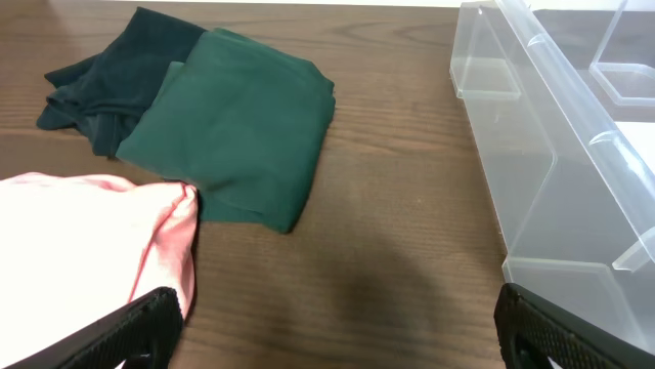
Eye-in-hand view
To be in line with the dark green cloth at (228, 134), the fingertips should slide 72 millimeters to the left.
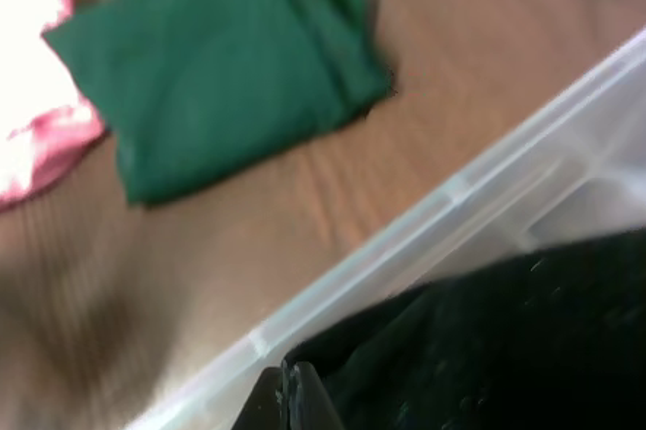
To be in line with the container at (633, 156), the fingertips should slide 205 millimeters to the right.
